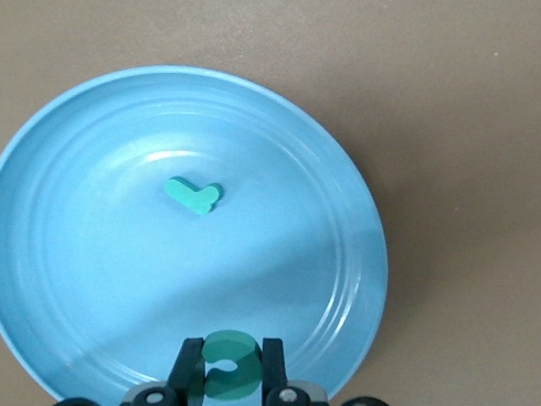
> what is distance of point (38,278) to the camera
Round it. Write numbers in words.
Twenty-two centimetres
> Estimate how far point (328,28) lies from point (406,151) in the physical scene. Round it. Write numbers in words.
Seven centimetres
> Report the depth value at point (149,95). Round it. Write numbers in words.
Nineteen centimetres
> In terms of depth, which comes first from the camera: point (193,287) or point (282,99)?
Point (282,99)
